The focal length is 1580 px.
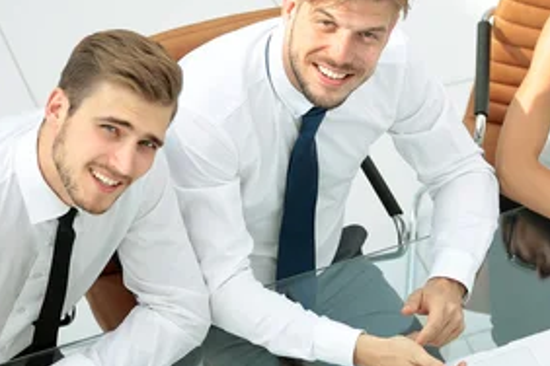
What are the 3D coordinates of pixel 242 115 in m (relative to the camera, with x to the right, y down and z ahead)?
(-0.06, -0.12, 2.87)

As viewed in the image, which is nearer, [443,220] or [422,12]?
[443,220]

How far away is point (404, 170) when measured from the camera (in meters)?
4.33

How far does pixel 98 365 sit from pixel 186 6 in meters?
2.03

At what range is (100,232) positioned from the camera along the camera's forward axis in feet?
8.95

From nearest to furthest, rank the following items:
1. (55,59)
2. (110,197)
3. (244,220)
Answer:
(110,197) → (244,220) → (55,59)

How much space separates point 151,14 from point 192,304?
72.9 inches

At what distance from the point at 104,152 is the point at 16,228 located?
24 cm

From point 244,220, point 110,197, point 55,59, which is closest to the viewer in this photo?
point 110,197

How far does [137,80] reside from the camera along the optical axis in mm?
2489

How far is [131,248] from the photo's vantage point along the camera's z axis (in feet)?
9.13

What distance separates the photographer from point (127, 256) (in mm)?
2796

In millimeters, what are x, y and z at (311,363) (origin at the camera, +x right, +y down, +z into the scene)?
(64, 320, 2805)

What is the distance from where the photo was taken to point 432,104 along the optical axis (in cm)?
315

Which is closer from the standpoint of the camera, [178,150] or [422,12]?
[178,150]

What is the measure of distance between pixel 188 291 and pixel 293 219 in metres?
0.35

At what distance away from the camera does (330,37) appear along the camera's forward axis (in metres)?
2.75

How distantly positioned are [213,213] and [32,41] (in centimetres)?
168

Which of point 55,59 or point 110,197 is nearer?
point 110,197

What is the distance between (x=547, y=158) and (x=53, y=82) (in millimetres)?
1483

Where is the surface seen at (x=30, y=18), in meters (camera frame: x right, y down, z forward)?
(-0.68, -0.46, 4.44)

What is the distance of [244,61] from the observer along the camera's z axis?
2900 millimetres

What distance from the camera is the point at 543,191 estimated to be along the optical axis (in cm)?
311
